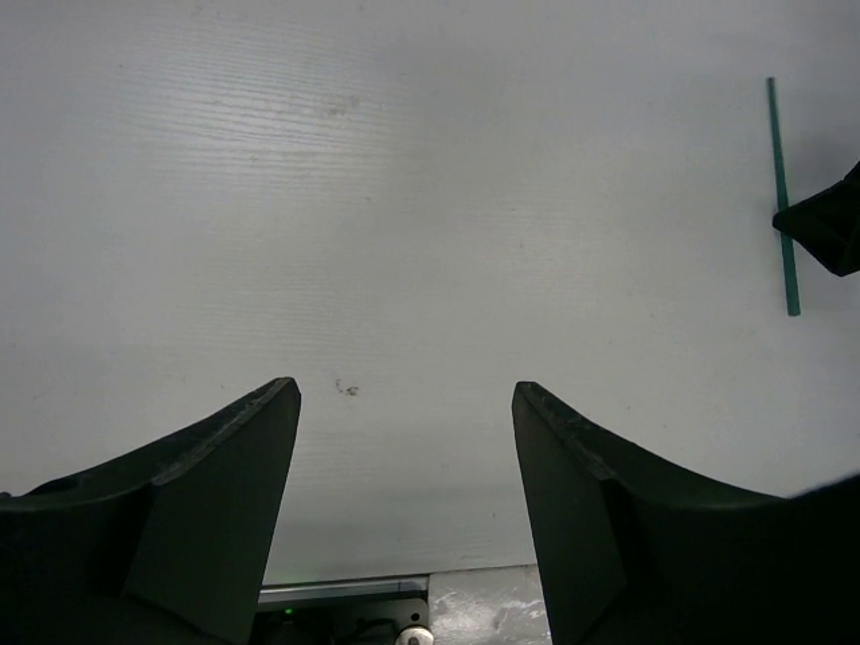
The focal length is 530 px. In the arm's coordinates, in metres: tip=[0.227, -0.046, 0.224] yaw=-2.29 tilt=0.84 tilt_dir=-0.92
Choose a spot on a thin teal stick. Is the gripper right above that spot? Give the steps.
Thin teal stick: at (793, 292)
Where the gripper would land: (349, 336)
Gap right in the picture ≈ 0.355 m
Gap up in the picture ≈ 0.033 m
Picture right, in the arm's axes = (cos(yaw), sin(yaw)) = (cos(-2.29), sin(-2.29)) = (-0.659, -0.752)
Picture up, in the arm's axes = (-sin(yaw), cos(yaw)) = (0.752, -0.659)
Move = gap right * picture right + gap up * picture up = 0.355 * (-0.659, -0.752) + 0.033 * (0.752, -0.659) = (-0.209, -0.289) m
New position = tip + move = (0.227, -0.046) + (-0.209, -0.289) = (0.018, -0.335) m
Length of the move = sqrt((-0.209)^2 + (-0.289)^2) = 0.357 m
Lined up (within 0.02 m)? 0.357 >= 0.02, so no
